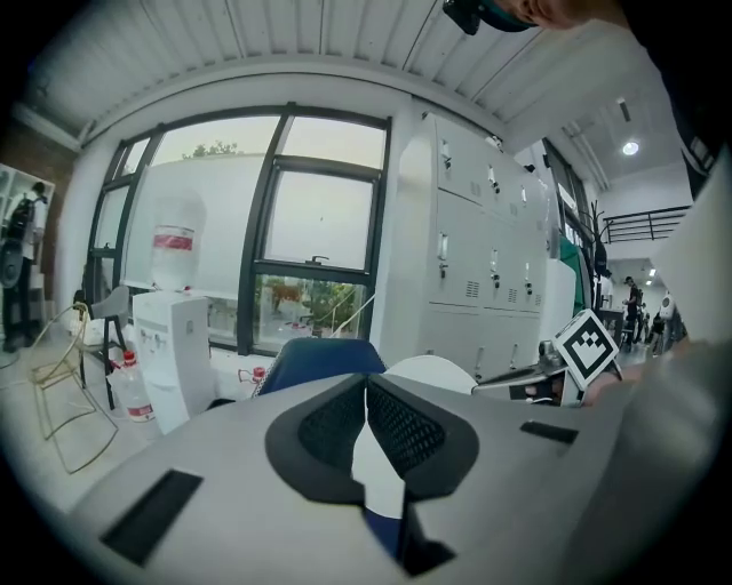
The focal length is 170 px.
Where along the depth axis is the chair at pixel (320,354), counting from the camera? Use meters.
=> 0.508 m
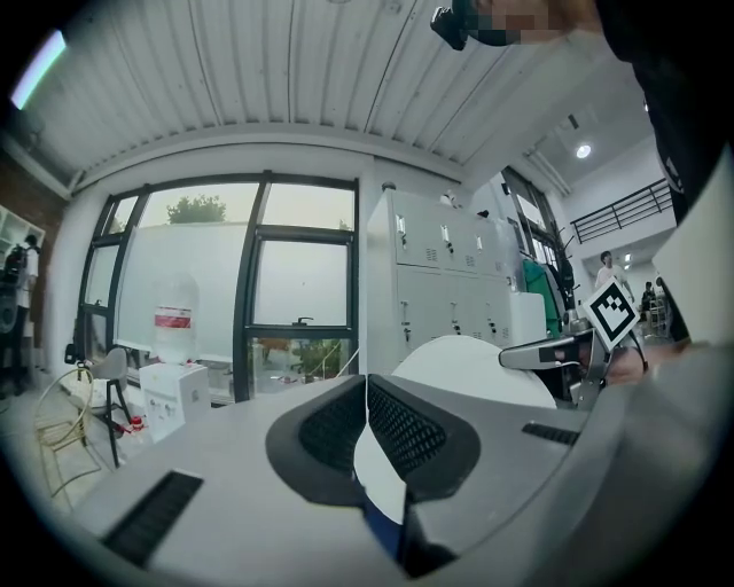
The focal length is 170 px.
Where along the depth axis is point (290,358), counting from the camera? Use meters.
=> 1.367 m
